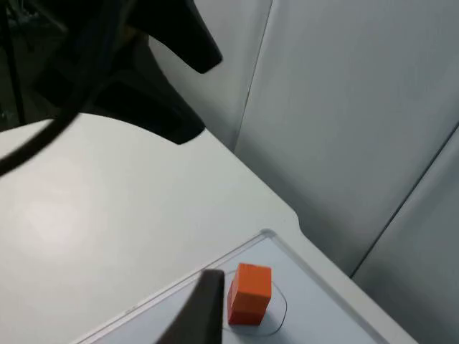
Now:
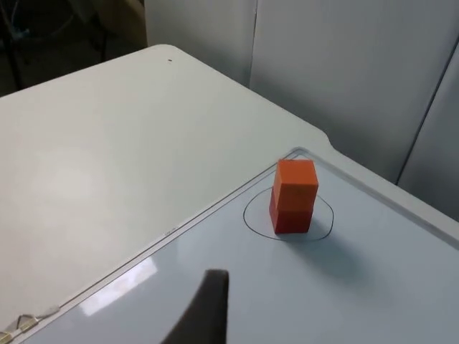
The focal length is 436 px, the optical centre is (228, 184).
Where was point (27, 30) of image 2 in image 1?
[36, 13]
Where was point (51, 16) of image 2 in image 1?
[63, 2]
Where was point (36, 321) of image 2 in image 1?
out of view
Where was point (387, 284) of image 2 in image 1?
out of view
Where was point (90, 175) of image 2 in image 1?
[66, 236]
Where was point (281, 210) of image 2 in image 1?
[235, 310]
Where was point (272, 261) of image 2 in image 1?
out of view
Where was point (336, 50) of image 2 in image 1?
[316, 144]
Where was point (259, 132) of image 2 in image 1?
[234, 206]
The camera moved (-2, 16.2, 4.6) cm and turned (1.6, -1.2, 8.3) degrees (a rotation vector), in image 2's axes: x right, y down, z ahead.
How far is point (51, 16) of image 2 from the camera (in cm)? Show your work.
In image 1: (63, 2)
Lens distortion: small
With the camera's turn undone = (63, 2) rotated by (-1.6, 1.2, -8.3) degrees = (52, 42)
Disparity in y = 42 - 16 = 26 px
Pixels from centre = 42 - 184 = -142 px
Depth = (focal length * move down - pixels from centre * move ahead) / disparity = (436 * 16.2 - (-142) * 4.6) / 26 = (7063.2 - (-653.2)) / 26 = 7716.4 / 26 = 296.8 cm
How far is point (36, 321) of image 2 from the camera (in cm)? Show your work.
In image 1: out of view, so can't triangulate
Estimated depth ≈ 50.9 cm
